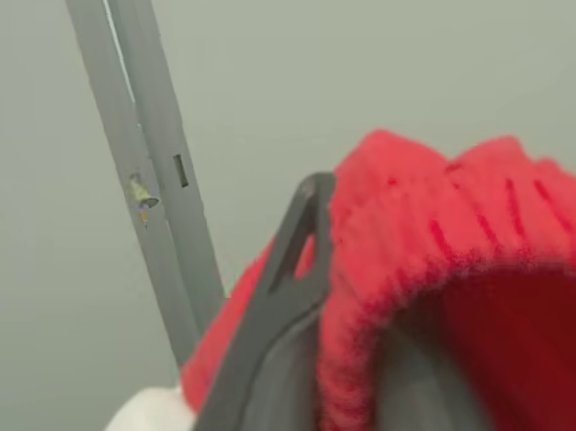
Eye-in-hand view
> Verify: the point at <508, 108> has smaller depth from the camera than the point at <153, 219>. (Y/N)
N
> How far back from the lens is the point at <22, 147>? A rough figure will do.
approx. 577 mm
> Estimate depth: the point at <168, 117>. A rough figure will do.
approx. 648 mm
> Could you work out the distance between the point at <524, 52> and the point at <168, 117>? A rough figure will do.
approx. 520 mm
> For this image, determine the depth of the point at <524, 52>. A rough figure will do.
approx. 888 mm
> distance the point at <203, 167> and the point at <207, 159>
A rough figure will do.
approx. 9 mm
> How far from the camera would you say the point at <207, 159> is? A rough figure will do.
approx. 685 mm
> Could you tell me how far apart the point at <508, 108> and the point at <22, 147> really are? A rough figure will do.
approx. 630 mm
